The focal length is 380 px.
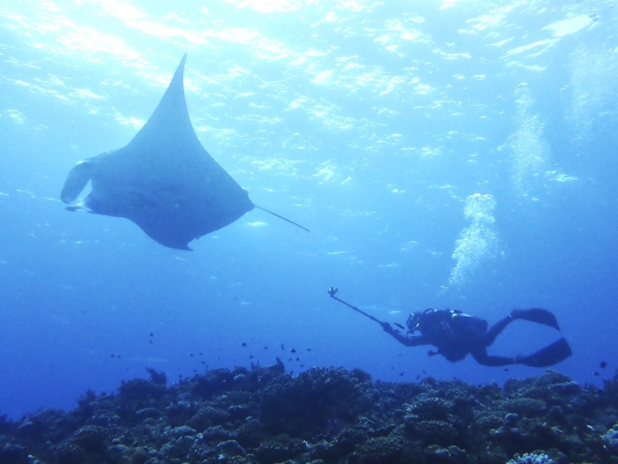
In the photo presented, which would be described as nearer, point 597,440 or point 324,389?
point 597,440

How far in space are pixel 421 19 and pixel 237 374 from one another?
43.2 ft

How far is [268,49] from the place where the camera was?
1500cm

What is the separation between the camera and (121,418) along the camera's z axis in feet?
28.8

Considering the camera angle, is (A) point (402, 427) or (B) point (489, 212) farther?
(B) point (489, 212)

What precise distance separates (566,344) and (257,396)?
909cm

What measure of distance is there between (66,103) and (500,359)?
70.9 feet

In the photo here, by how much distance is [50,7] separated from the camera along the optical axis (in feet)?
44.5

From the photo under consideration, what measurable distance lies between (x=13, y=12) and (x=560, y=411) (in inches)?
771

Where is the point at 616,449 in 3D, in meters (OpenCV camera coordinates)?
(3.98, 2.82, 4.96)

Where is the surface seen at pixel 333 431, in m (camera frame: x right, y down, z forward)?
(0.39, 3.18, 6.12)

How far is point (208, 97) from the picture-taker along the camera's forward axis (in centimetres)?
1734

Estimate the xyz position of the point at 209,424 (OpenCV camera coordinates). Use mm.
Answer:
(-1841, 3567, 7102)

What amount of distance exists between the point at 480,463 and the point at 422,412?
3.44 feet

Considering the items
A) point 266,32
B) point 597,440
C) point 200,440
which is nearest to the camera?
point 597,440

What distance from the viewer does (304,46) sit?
1472 cm

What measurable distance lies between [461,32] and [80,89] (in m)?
16.3

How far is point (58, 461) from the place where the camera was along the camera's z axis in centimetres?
597

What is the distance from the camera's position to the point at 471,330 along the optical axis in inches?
490

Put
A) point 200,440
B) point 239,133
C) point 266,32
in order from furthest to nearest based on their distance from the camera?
1. point 239,133
2. point 266,32
3. point 200,440

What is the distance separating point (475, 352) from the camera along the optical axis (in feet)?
41.7

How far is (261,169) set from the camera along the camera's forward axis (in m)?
22.9

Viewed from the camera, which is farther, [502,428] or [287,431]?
[287,431]
